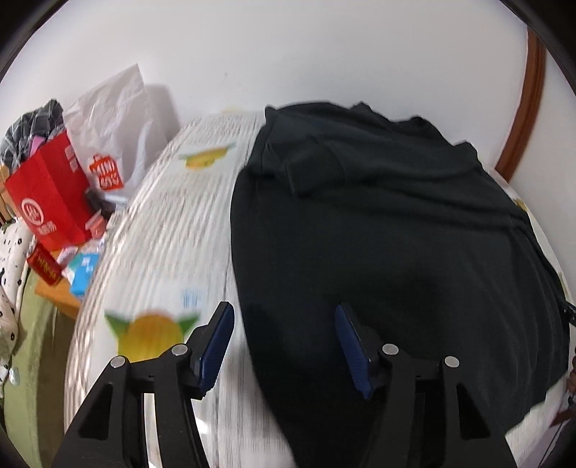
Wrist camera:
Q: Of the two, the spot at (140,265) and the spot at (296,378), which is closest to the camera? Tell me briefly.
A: The closer one is the spot at (296,378).
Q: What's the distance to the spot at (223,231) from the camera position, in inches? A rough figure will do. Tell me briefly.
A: Looks like 8 inches.
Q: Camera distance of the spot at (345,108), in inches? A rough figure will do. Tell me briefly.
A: I'd estimate 15 inches.
